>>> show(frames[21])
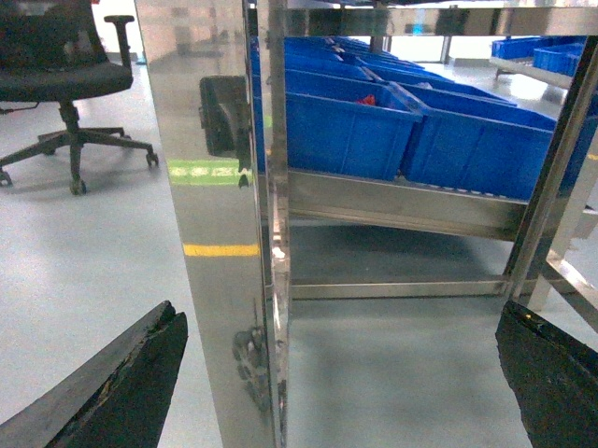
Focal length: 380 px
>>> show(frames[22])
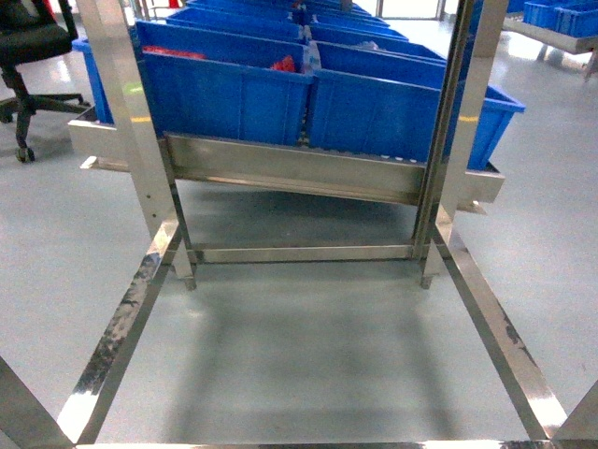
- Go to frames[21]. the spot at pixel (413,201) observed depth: 85.6 cm
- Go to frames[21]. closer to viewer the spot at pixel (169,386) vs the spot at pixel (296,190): The spot at pixel (169,386)
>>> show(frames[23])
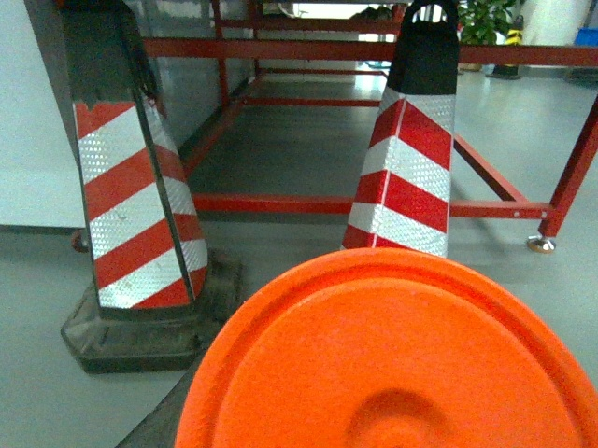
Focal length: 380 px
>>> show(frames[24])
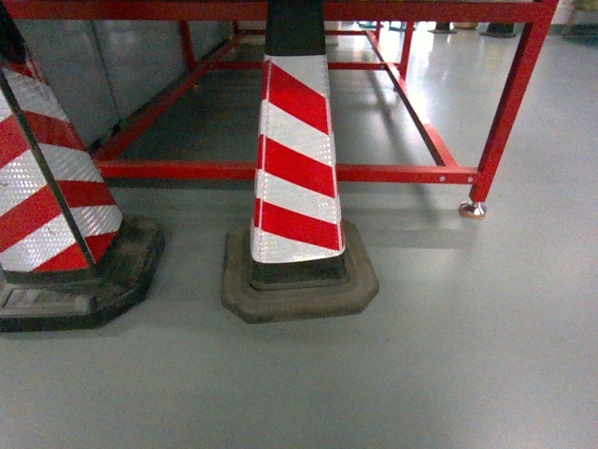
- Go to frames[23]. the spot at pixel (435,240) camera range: 76.0 cm
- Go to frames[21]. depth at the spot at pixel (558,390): 7.8 cm
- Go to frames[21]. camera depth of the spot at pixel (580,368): 7.4 cm
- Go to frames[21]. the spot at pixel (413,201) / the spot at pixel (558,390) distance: 80.9 cm
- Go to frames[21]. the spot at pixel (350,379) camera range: 76.0 cm
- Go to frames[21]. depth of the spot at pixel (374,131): 81.2 cm
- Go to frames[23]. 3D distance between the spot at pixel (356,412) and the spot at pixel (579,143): 118.6 cm
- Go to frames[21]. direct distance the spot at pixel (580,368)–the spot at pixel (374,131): 78.4 cm
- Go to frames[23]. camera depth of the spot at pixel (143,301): 74.8 cm
